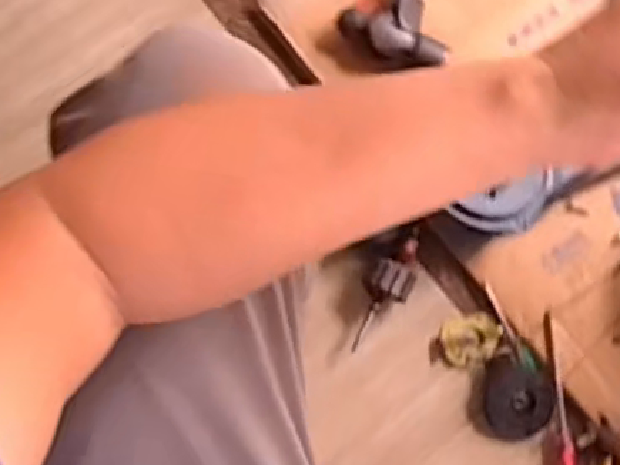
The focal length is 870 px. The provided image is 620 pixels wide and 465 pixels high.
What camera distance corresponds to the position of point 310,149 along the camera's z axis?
357mm

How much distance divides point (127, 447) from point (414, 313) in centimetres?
47.1

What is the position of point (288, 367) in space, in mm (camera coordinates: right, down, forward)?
(-12, 75, 486)

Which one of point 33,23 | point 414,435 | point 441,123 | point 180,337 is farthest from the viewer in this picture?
point 33,23

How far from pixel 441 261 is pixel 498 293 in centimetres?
6.5

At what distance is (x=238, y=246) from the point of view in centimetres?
37.2

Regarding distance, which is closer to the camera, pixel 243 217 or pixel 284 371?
pixel 243 217

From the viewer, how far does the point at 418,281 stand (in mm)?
885

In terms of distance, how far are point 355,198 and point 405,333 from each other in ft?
1.730

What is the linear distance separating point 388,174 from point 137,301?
0.121 m

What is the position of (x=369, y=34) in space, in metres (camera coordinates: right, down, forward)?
(0.063, -0.207, 0.903)

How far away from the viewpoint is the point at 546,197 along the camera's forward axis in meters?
0.849

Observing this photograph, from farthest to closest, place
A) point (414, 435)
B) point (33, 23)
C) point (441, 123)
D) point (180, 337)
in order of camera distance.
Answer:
point (33, 23), point (414, 435), point (180, 337), point (441, 123)

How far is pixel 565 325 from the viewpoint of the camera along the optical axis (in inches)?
33.98

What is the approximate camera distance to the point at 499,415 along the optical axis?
2.811 feet

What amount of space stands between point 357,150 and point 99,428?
0.670ft

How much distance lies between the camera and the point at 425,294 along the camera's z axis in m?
0.884

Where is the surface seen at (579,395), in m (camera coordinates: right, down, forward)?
(0.263, 0.159, 0.844)

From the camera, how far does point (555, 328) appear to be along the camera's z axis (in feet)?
2.830

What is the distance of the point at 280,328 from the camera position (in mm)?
477

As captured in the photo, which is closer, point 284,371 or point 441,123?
point 441,123

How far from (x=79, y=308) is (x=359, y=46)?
62.7cm
